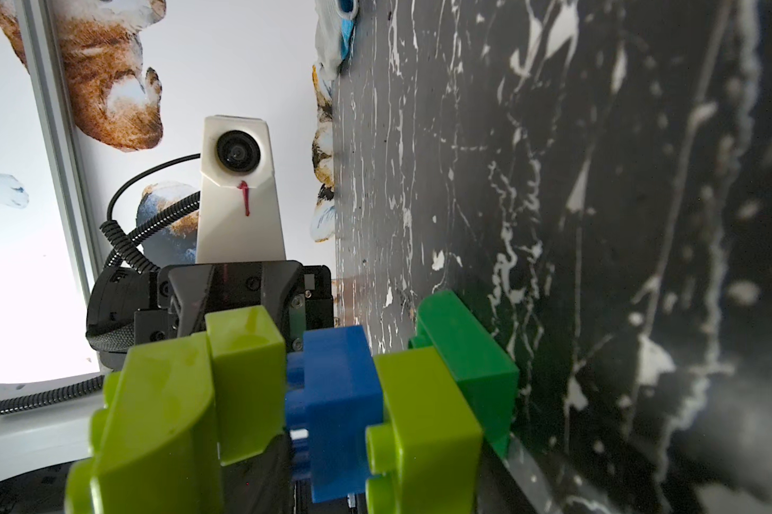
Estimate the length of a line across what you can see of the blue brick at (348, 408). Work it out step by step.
Real size ~ 1.8 cm
Edges: (305, 419), (382, 400)
Size in pixels = sqrt((382 - 305)**2 + (419 - 400)**2) = 79 px
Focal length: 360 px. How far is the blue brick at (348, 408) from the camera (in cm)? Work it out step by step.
Depth = focal length * real size / size in pixels = 360 * 1.8 / 79 = 8.2 cm
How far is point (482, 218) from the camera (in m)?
0.105
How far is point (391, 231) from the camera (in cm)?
21.2
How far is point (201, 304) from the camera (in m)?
0.158
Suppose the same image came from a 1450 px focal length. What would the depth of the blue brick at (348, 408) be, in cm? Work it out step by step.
Depth = focal length * real size / size in pixels = 1450 * 1.8 / 79 = 33.0 cm
